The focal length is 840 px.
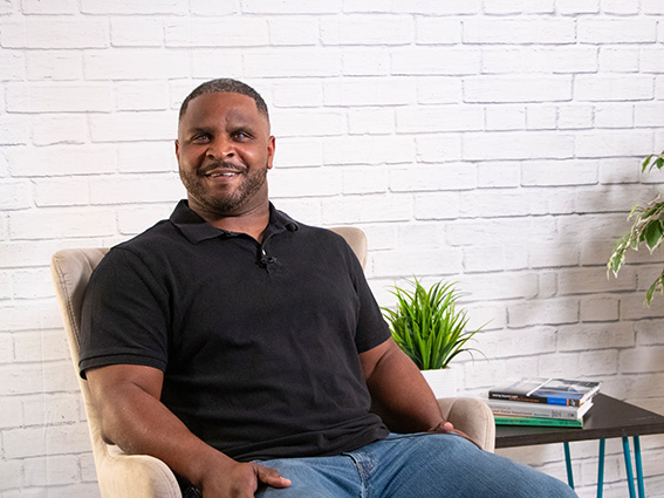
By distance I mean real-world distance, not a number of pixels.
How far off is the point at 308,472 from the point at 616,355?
5.23 ft

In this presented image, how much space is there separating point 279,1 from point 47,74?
26.9 inches

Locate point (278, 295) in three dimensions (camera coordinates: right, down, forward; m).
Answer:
(-0.11, 0.10, 1.71)

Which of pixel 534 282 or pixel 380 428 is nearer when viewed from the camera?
pixel 380 428

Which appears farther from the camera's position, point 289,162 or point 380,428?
point 289,162

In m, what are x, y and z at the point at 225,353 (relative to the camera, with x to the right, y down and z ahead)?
(-0.21, 0.20, 1.63)

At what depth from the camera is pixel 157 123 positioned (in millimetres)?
2351

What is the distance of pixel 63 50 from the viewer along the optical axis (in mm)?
2277

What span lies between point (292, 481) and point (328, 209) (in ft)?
3.80

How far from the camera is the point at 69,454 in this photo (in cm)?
234

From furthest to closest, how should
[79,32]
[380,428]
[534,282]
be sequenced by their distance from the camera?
[534,282] → [79,32] → [380,428]

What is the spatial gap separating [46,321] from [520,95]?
1.57m

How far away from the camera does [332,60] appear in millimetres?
2467

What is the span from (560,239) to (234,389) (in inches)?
57.2

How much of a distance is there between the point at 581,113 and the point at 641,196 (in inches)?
13.4

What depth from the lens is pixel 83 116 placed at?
7.54ft

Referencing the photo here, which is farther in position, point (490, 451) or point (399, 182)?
point (399, 182)

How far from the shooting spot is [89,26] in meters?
2.29

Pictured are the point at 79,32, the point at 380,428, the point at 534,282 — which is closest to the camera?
the point at 380,428

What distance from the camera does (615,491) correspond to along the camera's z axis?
278 cm

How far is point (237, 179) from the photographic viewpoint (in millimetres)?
1833

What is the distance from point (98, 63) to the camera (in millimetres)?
2304

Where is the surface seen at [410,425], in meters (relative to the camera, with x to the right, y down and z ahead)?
(0.18, 0.40, 1.88)
